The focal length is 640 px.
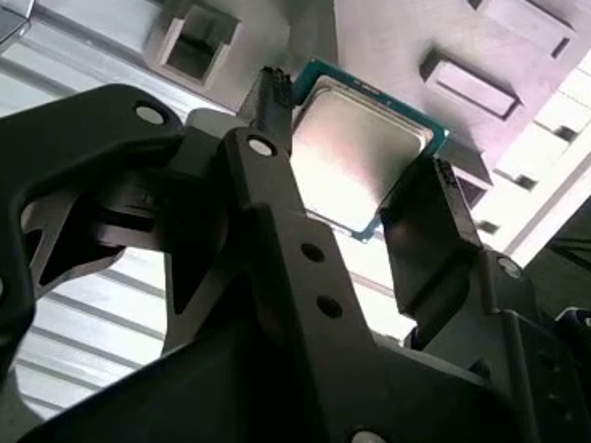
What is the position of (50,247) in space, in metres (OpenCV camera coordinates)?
(-0.038, 0.004, 0.098)

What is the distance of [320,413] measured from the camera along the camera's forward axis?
6.8 cm

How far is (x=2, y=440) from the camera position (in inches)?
2.58

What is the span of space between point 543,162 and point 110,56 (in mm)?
272

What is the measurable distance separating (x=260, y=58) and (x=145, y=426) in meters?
0.309

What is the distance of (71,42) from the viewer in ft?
1.171

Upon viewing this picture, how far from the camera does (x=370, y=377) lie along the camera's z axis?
0.075 metres

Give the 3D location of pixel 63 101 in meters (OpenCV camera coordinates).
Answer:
(-0.037, -0.019, 0.101)

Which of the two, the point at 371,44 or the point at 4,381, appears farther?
the point at 371,44

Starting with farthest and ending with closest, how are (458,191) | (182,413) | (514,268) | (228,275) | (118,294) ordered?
(118,294)
(458,191)
(514,268)
(228,275)
(182,413)

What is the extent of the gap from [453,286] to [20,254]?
3.31 inches

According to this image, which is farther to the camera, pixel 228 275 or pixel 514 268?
pixel 514 268

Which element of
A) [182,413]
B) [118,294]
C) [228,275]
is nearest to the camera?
[182,413]

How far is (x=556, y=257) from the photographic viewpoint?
58.17 inches

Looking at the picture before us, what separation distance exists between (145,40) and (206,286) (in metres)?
0.285

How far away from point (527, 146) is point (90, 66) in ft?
0.881

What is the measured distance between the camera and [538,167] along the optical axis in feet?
1.314

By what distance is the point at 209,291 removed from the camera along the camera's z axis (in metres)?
0.102

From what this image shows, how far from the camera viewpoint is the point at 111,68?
36.6 cm

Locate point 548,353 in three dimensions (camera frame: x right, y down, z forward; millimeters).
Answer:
(39, 20, 98)

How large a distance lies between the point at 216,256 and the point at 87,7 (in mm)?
285

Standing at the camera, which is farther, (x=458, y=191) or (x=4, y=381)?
(x=458, y=191)

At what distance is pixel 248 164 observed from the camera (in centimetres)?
10.5
